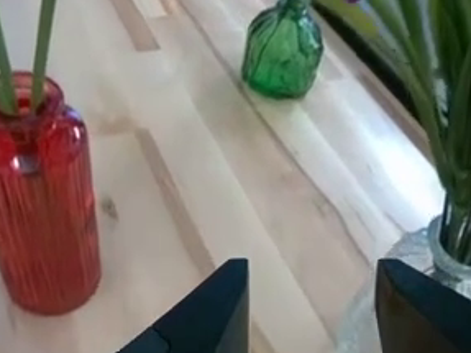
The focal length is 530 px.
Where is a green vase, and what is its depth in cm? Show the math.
Position in the image: (283, 43)
Edge pixels: (246, 37), (322, 50)
Apparent size = sqrt((322 - 246)**2 + (50 - 37)**2) = 77 px
Actual size ~ 6.4 cm
Distance from the camera = focal length * actual size / apparent size = 530 * 6.4 / 77 = 44.1 cm
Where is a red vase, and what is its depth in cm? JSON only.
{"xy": [27, 158], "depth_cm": 22.3}
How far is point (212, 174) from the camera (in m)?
0.388
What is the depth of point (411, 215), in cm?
39.9
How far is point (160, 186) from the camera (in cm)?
37.1
